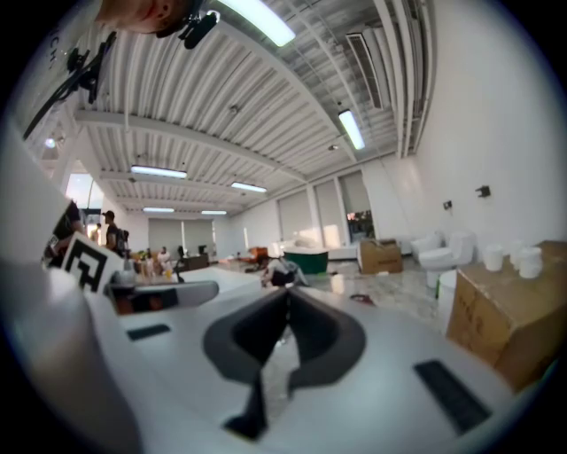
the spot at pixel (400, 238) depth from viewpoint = 272 cm
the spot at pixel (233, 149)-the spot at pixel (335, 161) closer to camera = the spot at pixel (233, 149)
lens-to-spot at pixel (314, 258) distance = 289 cm
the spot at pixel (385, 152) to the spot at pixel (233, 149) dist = 367 cm
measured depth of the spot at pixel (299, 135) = 240 cm
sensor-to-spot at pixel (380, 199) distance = 308 cm
